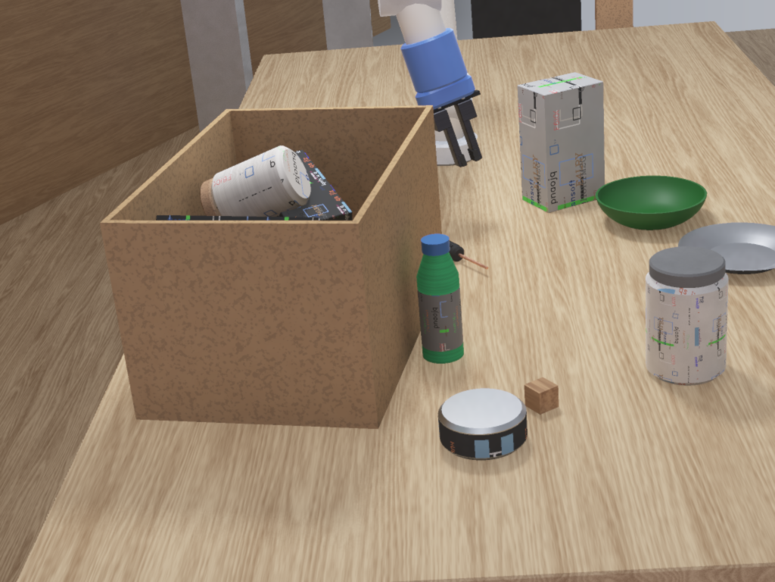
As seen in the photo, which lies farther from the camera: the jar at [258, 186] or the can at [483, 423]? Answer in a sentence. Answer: The jar is the farther one.
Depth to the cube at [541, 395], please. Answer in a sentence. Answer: It's about 1.28 m away.
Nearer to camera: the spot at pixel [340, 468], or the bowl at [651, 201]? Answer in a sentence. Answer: The spot at pixel [340, 468] is closer.
